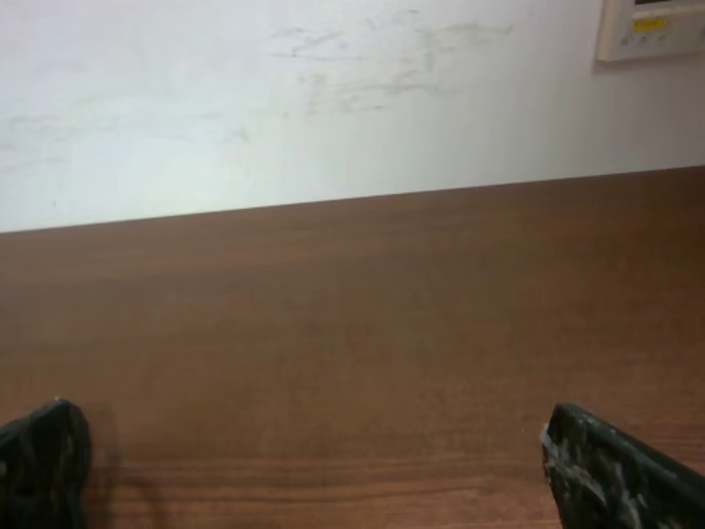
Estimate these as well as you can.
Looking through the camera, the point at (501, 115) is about 0.587 m away.
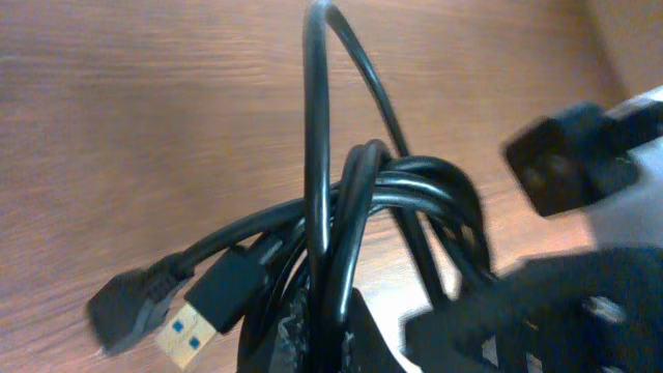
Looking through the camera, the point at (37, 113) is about 0.224 m away.
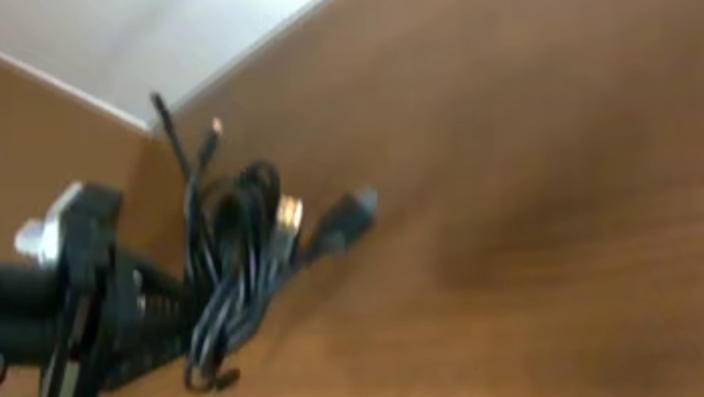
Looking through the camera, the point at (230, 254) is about 0.371 m away.
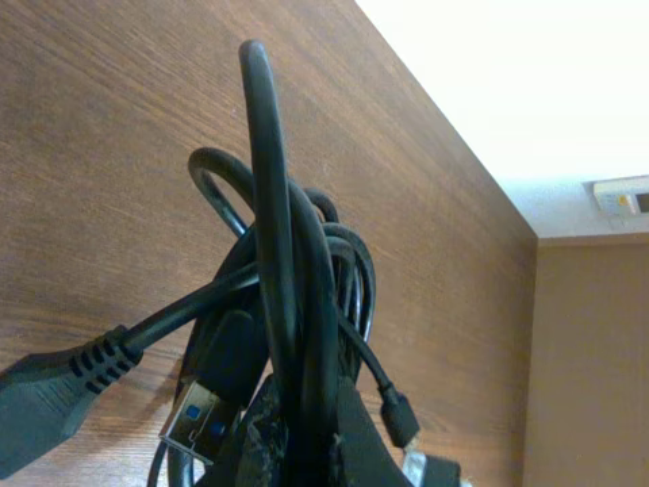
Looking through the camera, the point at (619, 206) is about 0.762 m away.
